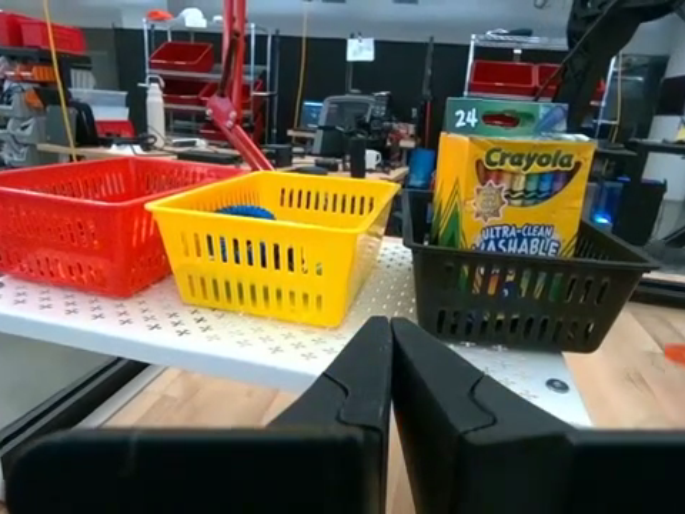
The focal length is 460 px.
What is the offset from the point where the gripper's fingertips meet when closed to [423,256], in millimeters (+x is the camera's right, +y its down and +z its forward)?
(24, -20, 98)

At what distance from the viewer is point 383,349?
0.282 ft

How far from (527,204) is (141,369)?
365 mm

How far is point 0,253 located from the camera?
0.264 meters

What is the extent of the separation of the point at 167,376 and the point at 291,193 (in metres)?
0.210

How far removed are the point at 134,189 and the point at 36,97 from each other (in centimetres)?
259.1

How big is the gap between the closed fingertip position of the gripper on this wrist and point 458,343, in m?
0.133

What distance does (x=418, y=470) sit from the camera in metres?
0.080

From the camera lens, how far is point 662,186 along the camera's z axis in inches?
131.19

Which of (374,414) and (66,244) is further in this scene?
(66,244)

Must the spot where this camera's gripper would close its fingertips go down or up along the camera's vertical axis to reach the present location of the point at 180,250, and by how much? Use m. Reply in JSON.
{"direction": "up", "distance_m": 0.023}

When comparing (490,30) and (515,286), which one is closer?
(515,286)

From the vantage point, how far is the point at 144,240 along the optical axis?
254 mm

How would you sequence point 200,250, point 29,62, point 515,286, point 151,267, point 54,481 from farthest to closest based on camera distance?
1. point 29,62
2. point 151,267
3. point 200,250
4. point 515,286
5. point 54,481

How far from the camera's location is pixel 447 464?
0.064 metres

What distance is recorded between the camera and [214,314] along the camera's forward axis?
24.6 cm

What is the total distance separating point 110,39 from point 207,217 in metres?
5.442

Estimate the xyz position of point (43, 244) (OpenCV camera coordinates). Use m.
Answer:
(-0.162, -0.007, 0.250)

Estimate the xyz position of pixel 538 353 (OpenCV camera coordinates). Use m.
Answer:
(0.097, 0.048, 0.227)

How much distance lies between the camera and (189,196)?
26.3 centimetres

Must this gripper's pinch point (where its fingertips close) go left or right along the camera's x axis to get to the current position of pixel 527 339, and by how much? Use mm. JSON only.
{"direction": "right", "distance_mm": 78}

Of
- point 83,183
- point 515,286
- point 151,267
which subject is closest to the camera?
point 515,286

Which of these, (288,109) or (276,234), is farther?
(288,109)

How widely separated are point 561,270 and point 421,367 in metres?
0.149

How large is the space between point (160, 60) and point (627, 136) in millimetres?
4078

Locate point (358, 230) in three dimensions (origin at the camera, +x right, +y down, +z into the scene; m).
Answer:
(0.008, -0.012, 0.212)

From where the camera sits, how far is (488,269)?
0.206 meters
